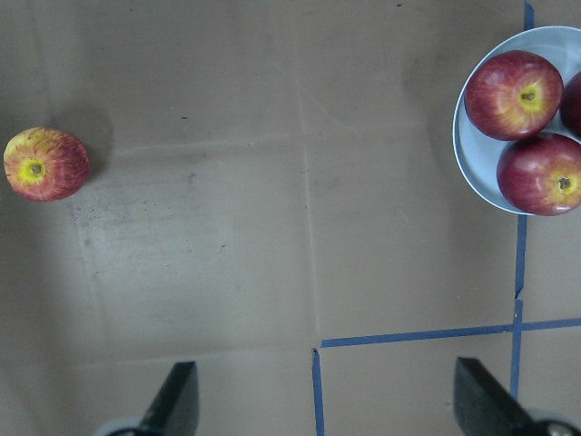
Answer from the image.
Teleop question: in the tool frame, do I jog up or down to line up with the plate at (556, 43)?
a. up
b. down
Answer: a
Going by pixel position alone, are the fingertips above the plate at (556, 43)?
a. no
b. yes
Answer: a
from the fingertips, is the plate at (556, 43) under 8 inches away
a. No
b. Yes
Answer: a
